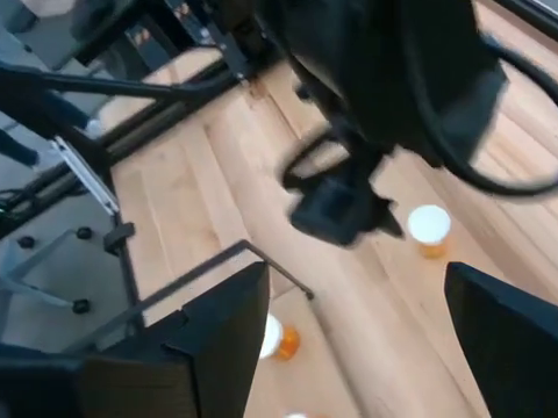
**Question:** If you're looking at the small orange white-capped medicine bottle near [280, 343] in the image and want to look at the white cap near [428, 224] next, which way do you shift your gaze, left or right?
**Answer:** Right

**Question:** Is it wrong to say the white cap near [428, 224] isn't to the left of the small orange white-capped medicine bottle near [280, 343]?
**Answer:** No

